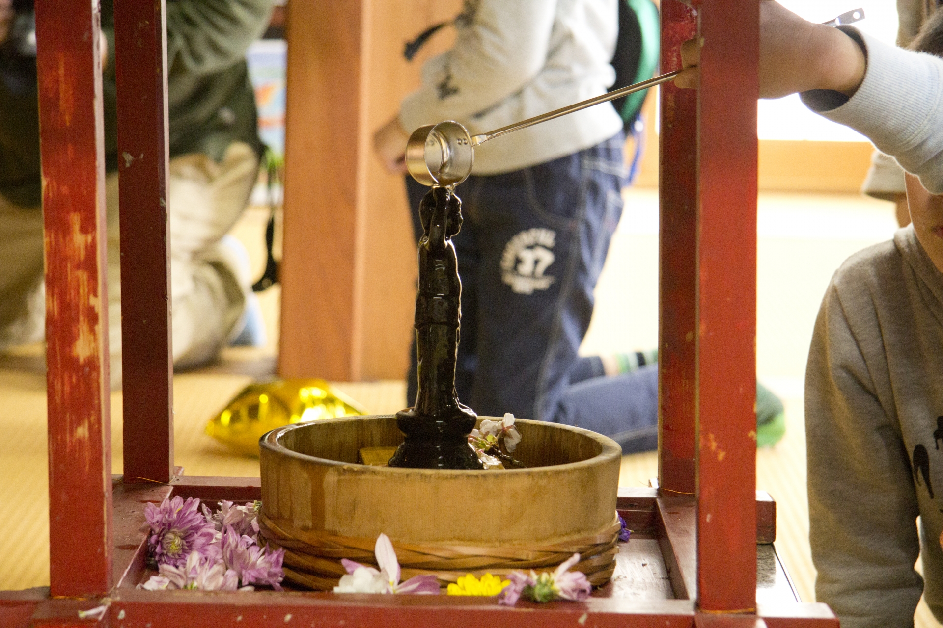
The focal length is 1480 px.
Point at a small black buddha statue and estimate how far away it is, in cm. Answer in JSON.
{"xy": [437, 348], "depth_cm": 101.9}
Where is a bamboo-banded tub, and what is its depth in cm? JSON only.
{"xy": [437, 503], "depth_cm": 93.7}
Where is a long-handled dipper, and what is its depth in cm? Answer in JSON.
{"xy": [457, 145], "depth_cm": 100.5}
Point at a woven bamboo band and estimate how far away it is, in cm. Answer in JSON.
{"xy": [434, 559], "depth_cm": 94.6}
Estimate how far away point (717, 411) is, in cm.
90.0
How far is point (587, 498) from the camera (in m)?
0.970
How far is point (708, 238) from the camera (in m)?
0.895
